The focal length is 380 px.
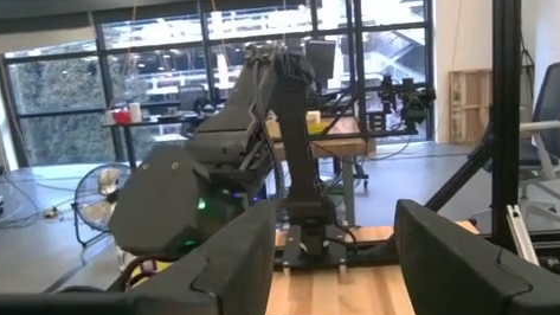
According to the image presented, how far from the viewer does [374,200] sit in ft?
10.825

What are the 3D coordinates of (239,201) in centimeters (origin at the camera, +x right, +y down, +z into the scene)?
(-3.5, 3.9, 34.2)

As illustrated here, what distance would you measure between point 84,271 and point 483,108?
462.9 cm

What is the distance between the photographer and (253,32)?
449.4 centimetres

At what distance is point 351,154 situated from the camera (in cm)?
196.5

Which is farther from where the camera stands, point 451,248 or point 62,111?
point 62,111

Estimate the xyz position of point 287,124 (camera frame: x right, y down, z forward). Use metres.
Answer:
(0.013, -0.053, 0.627)

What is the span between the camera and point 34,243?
11.266 ft

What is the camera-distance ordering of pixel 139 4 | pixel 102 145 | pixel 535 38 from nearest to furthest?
pixel 535 38 → pixel 139 4 → pixel 102 145

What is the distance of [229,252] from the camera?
0.073 meters

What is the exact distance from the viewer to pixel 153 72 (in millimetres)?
4685

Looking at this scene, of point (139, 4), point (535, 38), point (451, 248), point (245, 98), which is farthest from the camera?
point (139, 4)

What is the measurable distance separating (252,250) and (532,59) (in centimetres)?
507.5

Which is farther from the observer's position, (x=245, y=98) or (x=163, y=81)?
(x=163, y=81)

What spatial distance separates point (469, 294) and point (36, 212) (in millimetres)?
4811

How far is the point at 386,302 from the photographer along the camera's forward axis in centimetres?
62.3

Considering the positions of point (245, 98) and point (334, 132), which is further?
point (334, 132)

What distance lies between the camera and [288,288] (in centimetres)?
70.2

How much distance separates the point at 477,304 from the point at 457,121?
5245 millimetres

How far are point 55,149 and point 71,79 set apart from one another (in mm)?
925

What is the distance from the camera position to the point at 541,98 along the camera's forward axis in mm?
2354

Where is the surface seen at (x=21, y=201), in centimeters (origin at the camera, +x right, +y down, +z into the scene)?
(-281.0, 48.2, 436.9)
